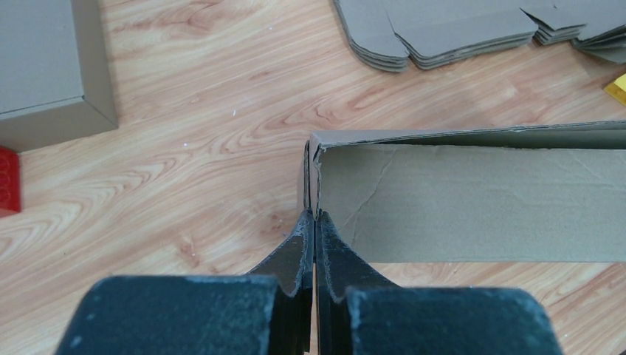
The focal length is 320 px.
Measured sideways from the fingers, the position of the box at (57,107) is 23.5 cm to the left.
Straight-line range from the fingertips to the red block: 33.9 cm.
In the pointing direction, the distance still to close between the jaws and the box at (57,107) is 14.9 cm.
